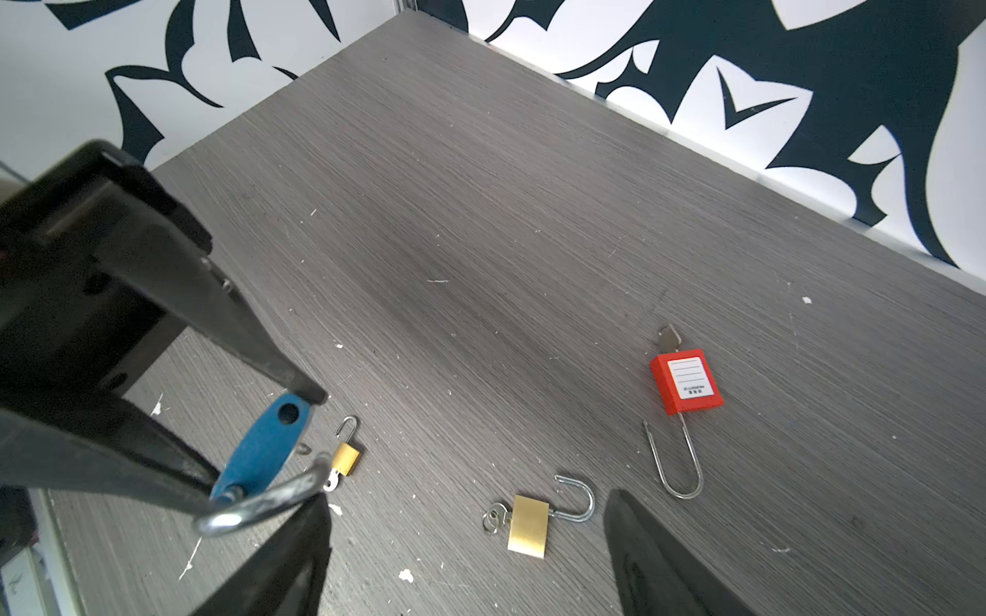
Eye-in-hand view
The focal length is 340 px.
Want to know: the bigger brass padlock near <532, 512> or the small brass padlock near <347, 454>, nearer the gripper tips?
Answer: the bigger brass padlock
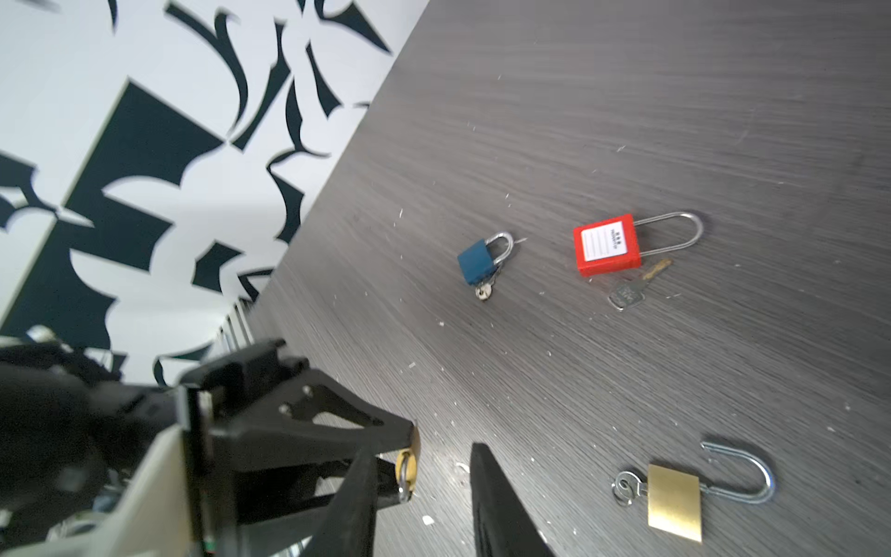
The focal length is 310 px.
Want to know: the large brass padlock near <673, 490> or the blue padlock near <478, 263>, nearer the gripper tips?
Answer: the large brass padlock
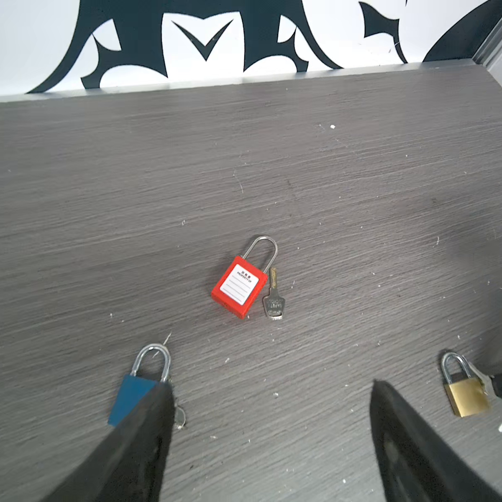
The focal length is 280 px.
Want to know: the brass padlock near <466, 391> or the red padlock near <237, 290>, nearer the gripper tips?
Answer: the red padlock
